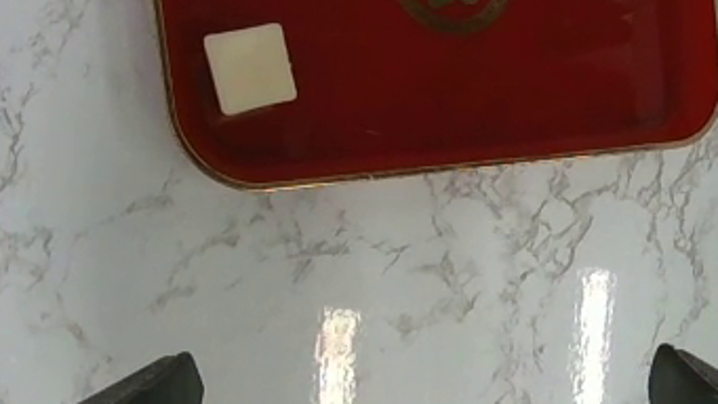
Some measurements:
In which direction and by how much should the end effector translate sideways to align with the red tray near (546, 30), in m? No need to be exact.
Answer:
0.05 to the right
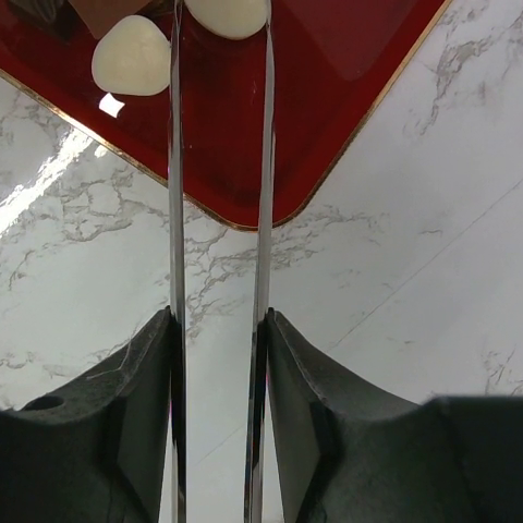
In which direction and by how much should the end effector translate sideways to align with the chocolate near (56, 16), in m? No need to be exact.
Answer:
0.07 to the left
